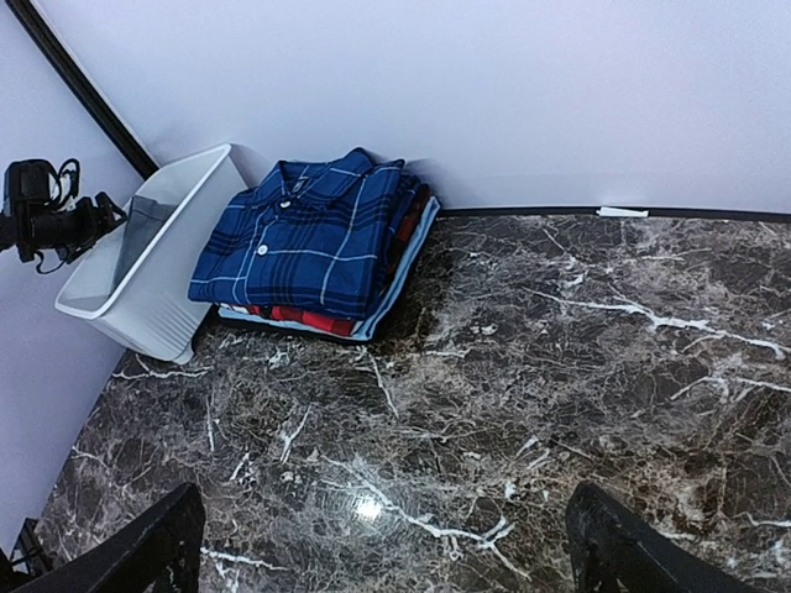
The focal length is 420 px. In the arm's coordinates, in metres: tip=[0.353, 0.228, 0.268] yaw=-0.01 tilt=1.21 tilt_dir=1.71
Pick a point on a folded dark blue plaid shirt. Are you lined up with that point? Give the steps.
Folded dark blue plaid shirt: at (309, 229)
Going straight down, the gripper lands at: (509, 573)
Offset right in the image ≈ -0.153 m
Offset up in the image ≈ 0.350 m
Image right, in the arm's axes = (cos(yaw), sin(yaw)) = (cos(-0.01), sin(-0.01)) = (1.000, -0.010)
Image up, in the arm's axes = (-sin(yaw), cos(yaw)) = (0.010, 1.000)
Move = offset right × image right + offset up × image up = -0.153 × (1.000, -0.010) + 0.350 × (0.010, 1.000) = (-0.149, 0.352) m
Goal = tip + move = (0.353, 0.228) + (-0.149, 0.352) = (0.204, 0.580) m
Distance to move = √((-0.149)² + 0.352²) = 0.382 m
Lined up (within 0.02 m)? 0.382 ≥ 0.02, so no
